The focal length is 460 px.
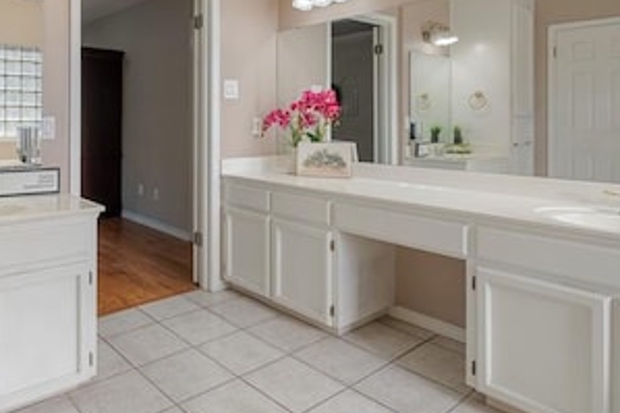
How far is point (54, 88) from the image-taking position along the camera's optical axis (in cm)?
215

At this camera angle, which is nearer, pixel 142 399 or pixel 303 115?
pixel 142 399

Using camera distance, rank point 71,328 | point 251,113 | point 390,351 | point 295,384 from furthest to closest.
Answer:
point 251,113
point 390,351
point 295,384
point 71,328

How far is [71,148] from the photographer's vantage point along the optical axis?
7.46 feet

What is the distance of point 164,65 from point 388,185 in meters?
2.85

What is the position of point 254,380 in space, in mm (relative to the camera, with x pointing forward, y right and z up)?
(2315, -306, -775)

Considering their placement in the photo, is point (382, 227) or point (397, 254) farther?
point (397, 254)

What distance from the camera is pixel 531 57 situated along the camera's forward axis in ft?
8.42

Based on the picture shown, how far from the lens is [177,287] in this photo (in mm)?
3320

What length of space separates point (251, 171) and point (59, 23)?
5.45ft

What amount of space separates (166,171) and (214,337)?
2520mm

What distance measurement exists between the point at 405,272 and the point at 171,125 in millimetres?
2768

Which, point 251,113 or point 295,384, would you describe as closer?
point 295,384

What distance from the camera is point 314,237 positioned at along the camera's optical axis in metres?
2.76

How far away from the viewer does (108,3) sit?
4.49 metres

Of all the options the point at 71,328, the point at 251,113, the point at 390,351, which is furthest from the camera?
the point at 251,113

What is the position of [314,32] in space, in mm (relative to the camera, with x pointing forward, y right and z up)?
(3241, 2, 1254)

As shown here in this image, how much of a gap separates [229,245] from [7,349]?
1668mm

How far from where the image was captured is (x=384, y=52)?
9.74ft

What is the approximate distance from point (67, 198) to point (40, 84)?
637mm

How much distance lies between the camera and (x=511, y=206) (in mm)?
2385

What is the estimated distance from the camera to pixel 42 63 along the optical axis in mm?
2074

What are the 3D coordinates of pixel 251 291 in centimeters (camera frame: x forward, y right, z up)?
(318, -43, -53)
